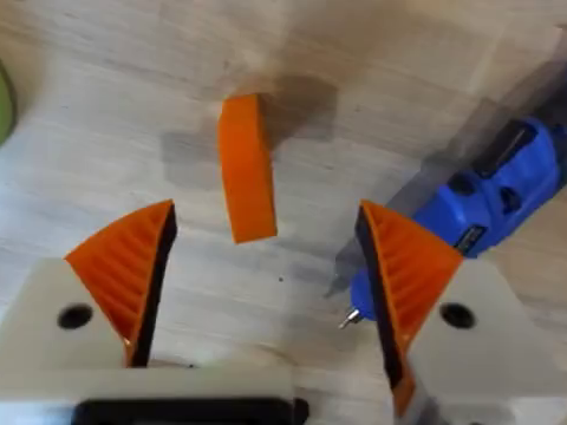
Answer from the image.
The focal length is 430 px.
Query: How much farther from the viewer is point (561, 33) than point (543, 386)? Use centimeters. Format: JSON
Result: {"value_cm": 13.9}
Query: Which sits further from the lens, point (104, 289) or the blue screwdriver near (515, 177)? Format: JSON
Result: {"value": "blue screwdriver near (515, 177)"}
Query: What's the distance to point (199, 180) from the camera position? Use centimeters. Format: JSON
Result: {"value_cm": 27.3}
Query: Pick the nearer of the smooth orange bar near (246, 165) and point (51, 300). Format: JSON
Result: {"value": "point (51, 300)"}
Query: In this picture, how far from the camera is point (60, 158)? Use centimeters. Format: JSON
Result: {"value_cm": 26.0}
Query: Say the depth of point (148, 45). Use centimeters. Format: JSON
Result: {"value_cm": 23.0}
Query: What is the distance between point (148, 45) and the smooth orange bar near (246, 165), measured point to point? Use centimeters. Format: JSON
Result: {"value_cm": 9.7}
